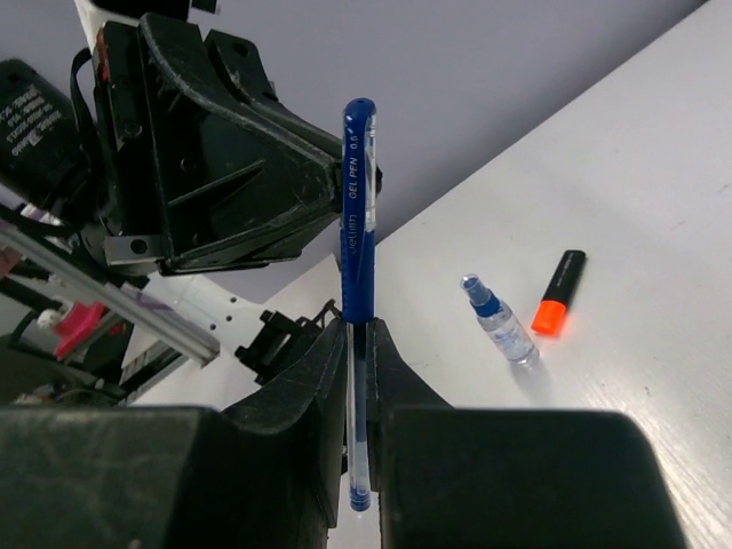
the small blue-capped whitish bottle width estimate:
3 cm
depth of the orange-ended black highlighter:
45 cm
